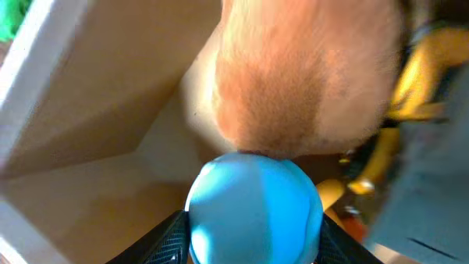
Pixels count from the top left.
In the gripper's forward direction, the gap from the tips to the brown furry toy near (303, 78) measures 15 millimetres.
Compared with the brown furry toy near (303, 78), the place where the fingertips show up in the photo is lower.
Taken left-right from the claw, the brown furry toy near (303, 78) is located 19 millimetres to the right.
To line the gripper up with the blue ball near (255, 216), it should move 3 millimetres to the right and 11 millimetres up.
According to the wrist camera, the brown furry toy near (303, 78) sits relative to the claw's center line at 54 millimetres up.
